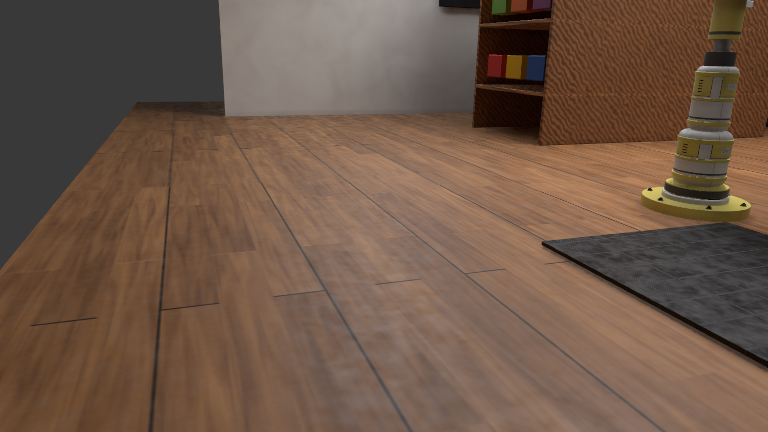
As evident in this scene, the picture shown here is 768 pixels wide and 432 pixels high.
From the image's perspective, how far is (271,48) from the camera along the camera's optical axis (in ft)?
17.64

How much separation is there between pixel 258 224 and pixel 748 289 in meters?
1.58

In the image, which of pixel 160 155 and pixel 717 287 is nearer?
pixel 717 287

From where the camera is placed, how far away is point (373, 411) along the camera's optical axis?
100.3 cm

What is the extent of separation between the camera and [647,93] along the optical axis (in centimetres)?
422.7

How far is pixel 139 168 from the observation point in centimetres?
298.2

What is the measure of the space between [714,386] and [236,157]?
2812 mm

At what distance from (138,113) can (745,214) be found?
5160 mm

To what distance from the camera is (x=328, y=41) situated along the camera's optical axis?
18.163 ft

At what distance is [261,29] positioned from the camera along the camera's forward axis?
17.384ft

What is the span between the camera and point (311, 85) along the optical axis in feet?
18.37

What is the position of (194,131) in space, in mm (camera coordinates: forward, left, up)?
(4369, 1492, 665)

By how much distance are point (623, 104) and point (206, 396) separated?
3.98 meters

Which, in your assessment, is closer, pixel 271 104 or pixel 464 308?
pixel 464 308

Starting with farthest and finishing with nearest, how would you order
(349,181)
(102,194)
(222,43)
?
(222,43)
(349,181)
(102,194)

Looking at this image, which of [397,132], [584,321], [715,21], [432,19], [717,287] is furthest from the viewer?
[432,19]

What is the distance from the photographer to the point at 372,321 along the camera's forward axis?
1.34 m

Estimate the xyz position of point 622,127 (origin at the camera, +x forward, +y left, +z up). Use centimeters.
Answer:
(423.6, -182.0, 67.5)

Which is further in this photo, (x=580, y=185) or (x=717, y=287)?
(x=580, y=185)

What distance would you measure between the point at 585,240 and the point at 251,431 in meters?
1.36

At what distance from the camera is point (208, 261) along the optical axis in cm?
169.5

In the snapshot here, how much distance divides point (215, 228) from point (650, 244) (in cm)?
152.1

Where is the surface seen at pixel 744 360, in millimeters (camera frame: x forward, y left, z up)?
(1201, -780, -313)
